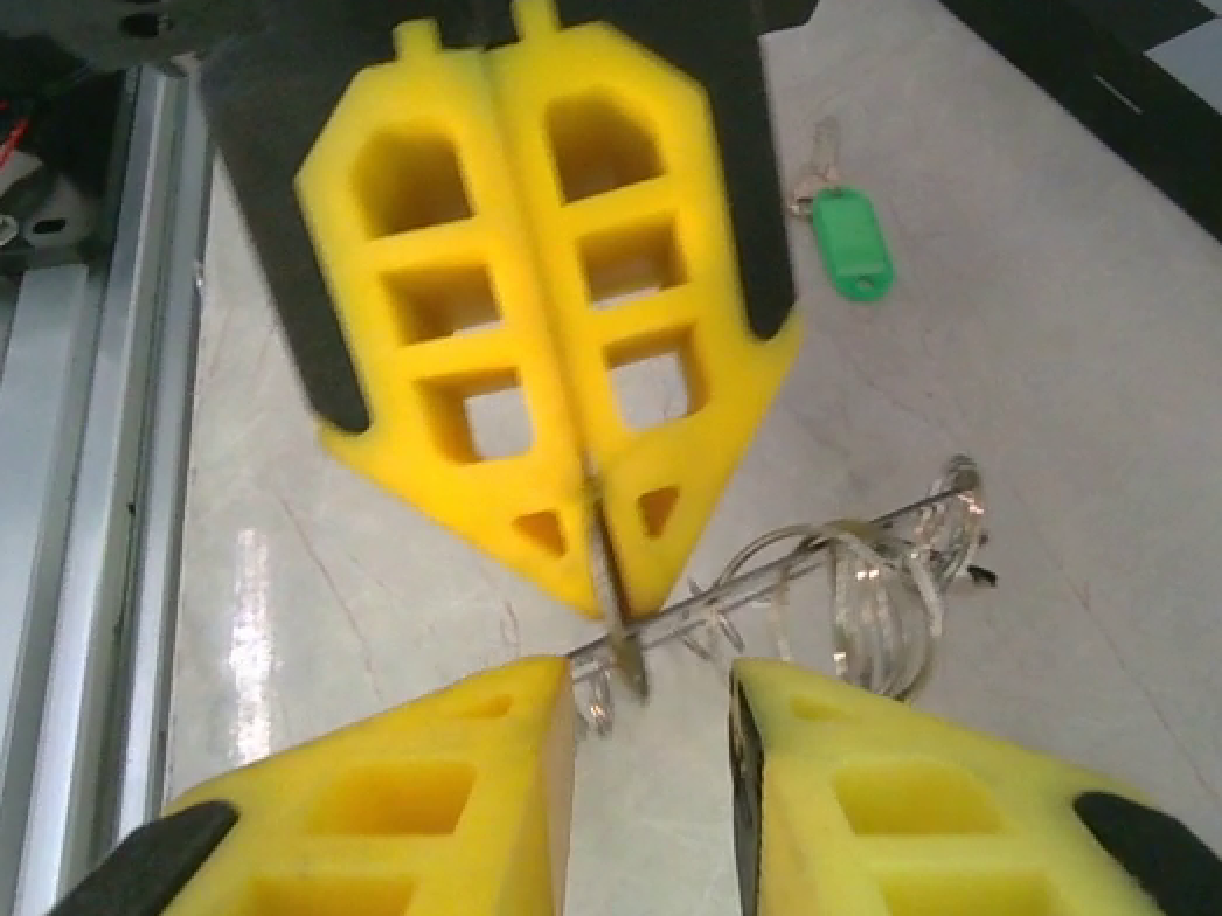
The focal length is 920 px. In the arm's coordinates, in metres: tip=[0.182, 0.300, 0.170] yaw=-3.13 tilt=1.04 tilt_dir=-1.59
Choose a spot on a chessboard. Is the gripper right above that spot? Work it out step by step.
Chessboard: pixel (1209, 8)
Where the gripper would land: (619, 854)
Gap right in the picture ≈ 0.215 m
Gap up in the picture ≈ 0.273 m
Picture right, in the arm's axes = (cos(yaw), sin(yaw)) = (cos(-3.13), sin(-3.13)) = (-1.000, -0.012)
Picture up, in the arm's axes = (-sin(yaw), cos(yaw)) = (0.012, -1.000)
Move = gap right × picture right + gap up × picture up = 0.215 × (-1.000, -0.012) + 0.273 × (0.012, -1.000) = (-0.212, -0.276) m
New position = tip + move = (0.182, 0.300) + (-0.212, -0.276) = (-0.030, 0.024) m
Distance to move = √((-0.212)² + (-0.276)²) = 0.348 m
Lined up (within 0.02 m)? 0.348 ≥ 0.02, so no
